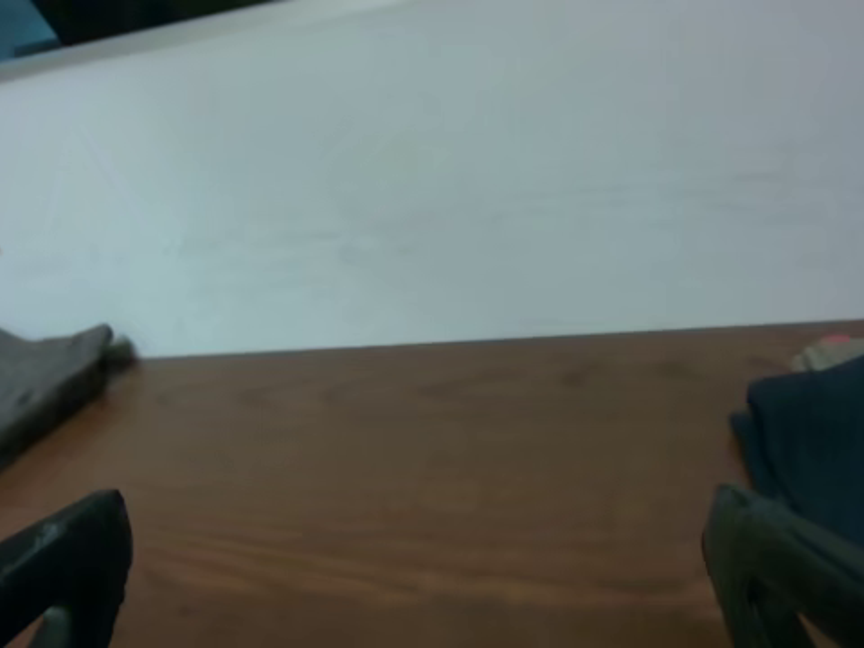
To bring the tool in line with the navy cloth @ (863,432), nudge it right.
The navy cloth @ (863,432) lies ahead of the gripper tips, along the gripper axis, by 9.3 inches.
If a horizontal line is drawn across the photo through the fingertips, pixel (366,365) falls above it.
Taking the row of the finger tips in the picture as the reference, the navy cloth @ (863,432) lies above it.
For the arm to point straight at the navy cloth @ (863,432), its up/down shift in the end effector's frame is 5.7 inches down.
